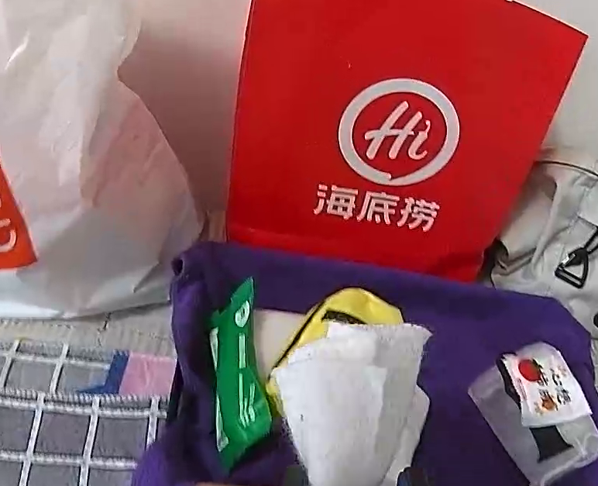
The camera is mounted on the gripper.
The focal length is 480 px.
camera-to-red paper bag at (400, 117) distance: 12.6 inches.
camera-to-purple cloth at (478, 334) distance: 15.6 inches.
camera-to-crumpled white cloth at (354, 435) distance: 4.5 inches.
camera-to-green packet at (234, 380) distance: 11.2 inches.
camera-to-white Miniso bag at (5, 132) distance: 8.5 inches.
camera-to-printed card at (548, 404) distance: 12.1 inches.
